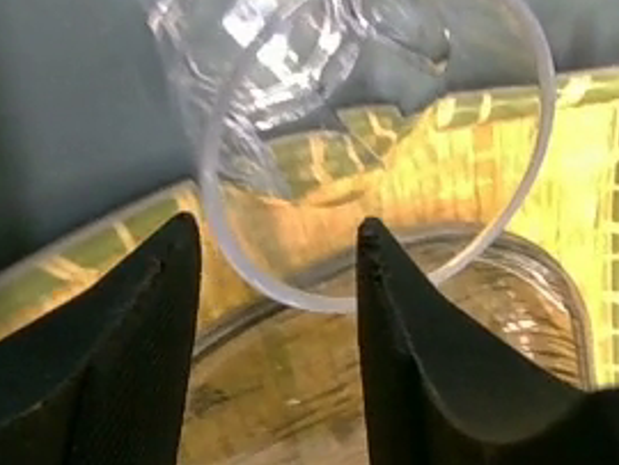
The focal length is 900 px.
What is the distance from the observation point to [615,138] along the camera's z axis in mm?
239

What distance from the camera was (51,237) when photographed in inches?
8.20

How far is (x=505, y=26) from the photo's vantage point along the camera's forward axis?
227mm

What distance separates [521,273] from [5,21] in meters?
0.148

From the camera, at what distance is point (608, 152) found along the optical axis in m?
0.242

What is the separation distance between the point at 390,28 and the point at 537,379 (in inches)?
5.66

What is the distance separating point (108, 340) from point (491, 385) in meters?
0.040

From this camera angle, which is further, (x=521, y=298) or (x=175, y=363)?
(x=521, y=298)

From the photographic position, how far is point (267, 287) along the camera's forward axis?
0.222 metres

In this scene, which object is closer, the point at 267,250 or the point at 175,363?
the point at 175,363

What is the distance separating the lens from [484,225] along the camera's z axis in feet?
0.812

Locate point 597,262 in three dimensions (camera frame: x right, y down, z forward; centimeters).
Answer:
(8.6, 0.9, 27.3)

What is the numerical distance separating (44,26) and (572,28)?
0.447ft

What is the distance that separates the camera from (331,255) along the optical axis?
9.19 inches

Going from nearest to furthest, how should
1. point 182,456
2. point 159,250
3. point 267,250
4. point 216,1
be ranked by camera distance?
point 159,250 < point 216,1 < point 267,250 < point 182,456

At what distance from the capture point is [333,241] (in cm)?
23.2

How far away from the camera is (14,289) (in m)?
0.198

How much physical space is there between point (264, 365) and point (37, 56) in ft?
0.340

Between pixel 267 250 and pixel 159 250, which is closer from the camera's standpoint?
pixel 159 250

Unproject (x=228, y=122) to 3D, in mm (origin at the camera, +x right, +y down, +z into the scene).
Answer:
(-19, -26, 210)

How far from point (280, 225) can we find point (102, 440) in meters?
0.131

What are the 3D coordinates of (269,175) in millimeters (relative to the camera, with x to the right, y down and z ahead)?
(-10, -14, 217)

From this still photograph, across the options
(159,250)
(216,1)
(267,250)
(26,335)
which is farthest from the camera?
(267,250)
